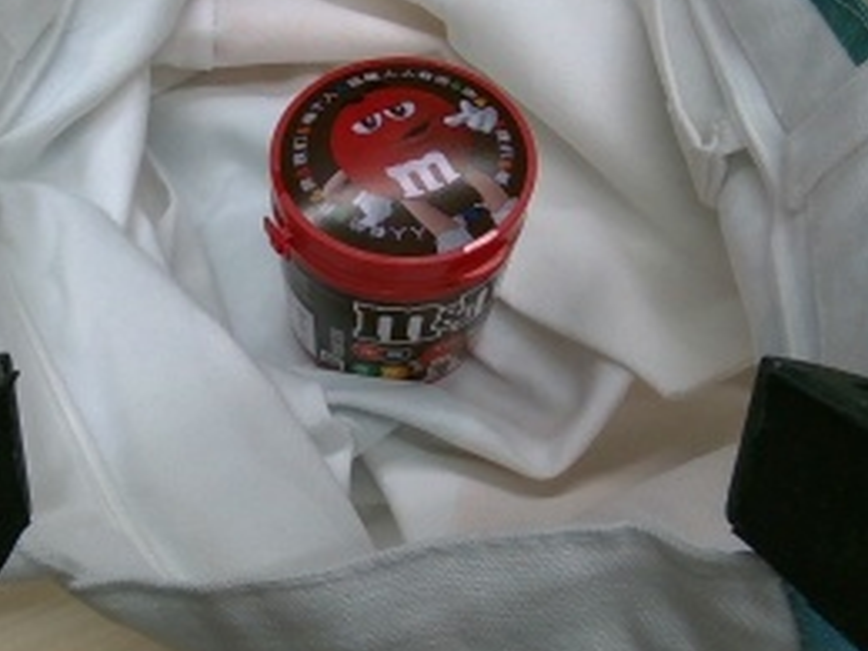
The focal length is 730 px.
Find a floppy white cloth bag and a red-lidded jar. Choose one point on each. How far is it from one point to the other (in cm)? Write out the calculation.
Floppy white cloth bag: at (442, 555), depth ≈ 11.3 cm
Red-lidded jar: at (402, 141), depth ≈ 17.2 cm
Offset in the image plane ≈ 8.4 cm
Depth offset = 17.2 − 11.3 = 5.9 cm
Distance = √(offset in the image plane² + depth offset²) = √(8.4² + 5.9²) = 10.3 cm
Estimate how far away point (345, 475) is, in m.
0.181
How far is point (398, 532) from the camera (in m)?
0.194
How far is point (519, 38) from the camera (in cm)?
24.5
